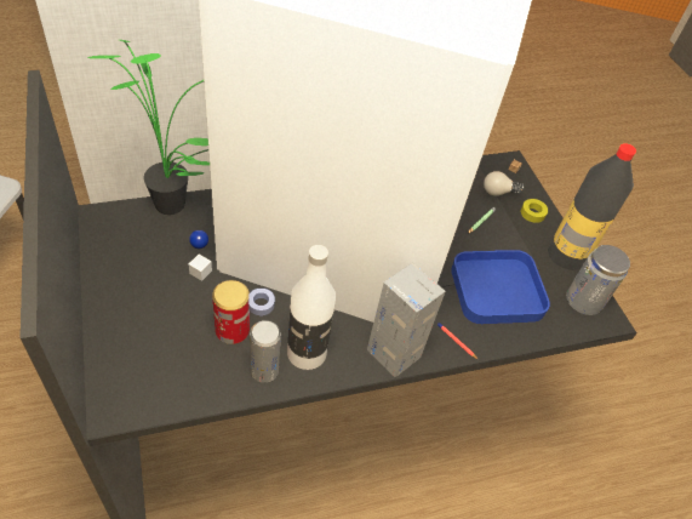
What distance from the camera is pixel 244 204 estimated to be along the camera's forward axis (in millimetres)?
1192

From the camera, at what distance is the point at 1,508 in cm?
192.2

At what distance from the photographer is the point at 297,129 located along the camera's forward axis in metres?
1.024

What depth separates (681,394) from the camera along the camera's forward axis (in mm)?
2431

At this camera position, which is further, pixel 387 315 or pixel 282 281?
pixel 282 281

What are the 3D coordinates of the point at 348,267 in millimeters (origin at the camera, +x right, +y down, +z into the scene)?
(4, 14, 1233)

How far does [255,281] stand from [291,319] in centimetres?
22.4

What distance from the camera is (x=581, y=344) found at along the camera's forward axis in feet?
4.480

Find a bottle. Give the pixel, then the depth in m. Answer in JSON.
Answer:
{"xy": [312, 313], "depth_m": 1.111}

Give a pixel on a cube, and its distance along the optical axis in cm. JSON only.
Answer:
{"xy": [200, 267], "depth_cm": 133.7}

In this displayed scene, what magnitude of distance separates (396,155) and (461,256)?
495mm

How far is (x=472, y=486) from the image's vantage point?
6.986ft

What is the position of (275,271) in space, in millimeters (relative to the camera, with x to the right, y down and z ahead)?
(-139, 23, 1311)

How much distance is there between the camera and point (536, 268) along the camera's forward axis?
1.431m

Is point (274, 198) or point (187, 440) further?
point (187, 440)

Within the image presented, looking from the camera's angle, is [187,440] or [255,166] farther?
[187,440]

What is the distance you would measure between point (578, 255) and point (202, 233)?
79.6 cm

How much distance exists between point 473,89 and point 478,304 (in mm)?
605

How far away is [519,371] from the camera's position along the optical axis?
2.416 meters
